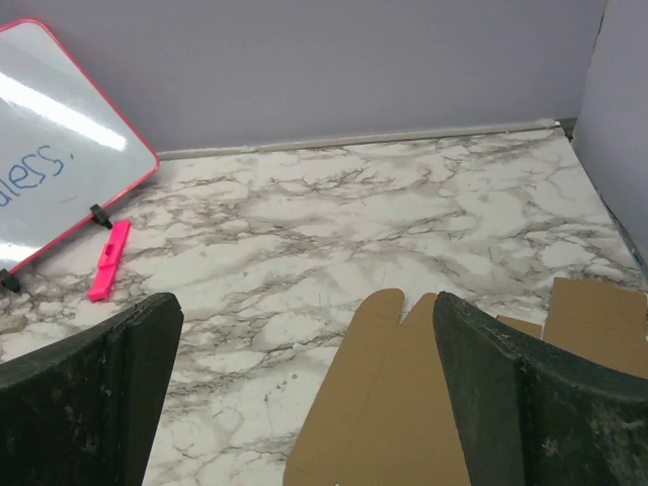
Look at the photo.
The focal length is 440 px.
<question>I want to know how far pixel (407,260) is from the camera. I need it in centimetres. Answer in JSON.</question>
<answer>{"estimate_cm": 54.2}</answer>
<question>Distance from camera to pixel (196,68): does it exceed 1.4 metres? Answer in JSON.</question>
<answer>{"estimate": false}</answer>
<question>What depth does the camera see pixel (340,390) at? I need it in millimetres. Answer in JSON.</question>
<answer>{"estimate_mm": 431}</answer>
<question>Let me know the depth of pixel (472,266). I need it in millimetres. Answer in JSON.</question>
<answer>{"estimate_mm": 520}</answer>
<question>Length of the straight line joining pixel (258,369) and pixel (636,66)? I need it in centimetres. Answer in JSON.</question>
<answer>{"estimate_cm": 57.8}</answer>
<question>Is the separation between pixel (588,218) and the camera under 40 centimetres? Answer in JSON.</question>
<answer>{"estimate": false}</answer>
